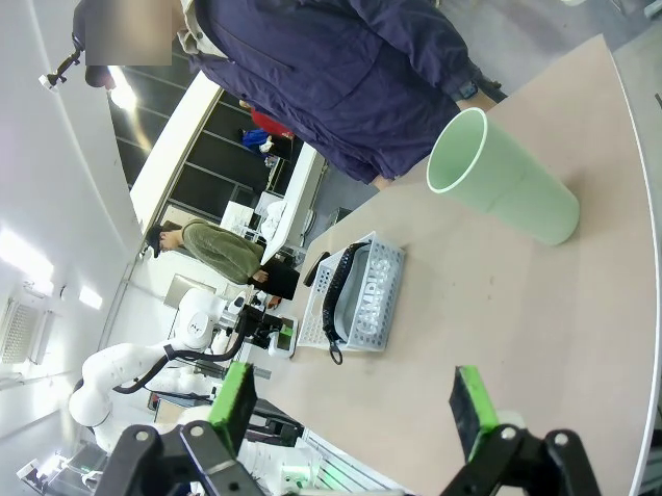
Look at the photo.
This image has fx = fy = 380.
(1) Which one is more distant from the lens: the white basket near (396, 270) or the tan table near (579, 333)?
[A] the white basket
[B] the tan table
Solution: [A] the white basket
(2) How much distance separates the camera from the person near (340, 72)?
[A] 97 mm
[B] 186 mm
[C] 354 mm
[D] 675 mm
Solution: [D] 675 mm
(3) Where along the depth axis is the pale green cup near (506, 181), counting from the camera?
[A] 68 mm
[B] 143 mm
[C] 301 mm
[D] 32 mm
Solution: [C] 301 mm
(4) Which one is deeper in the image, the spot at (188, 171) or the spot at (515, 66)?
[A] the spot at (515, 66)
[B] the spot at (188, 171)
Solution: [B] the spot at (188, 171)
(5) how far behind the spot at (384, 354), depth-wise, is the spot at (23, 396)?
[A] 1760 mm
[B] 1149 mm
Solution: [A] 1760 mm
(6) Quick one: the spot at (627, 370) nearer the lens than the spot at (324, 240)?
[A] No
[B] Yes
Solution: [B] Yes
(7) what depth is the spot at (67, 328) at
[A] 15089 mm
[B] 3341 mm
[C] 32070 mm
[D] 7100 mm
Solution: [B] 3341 mm
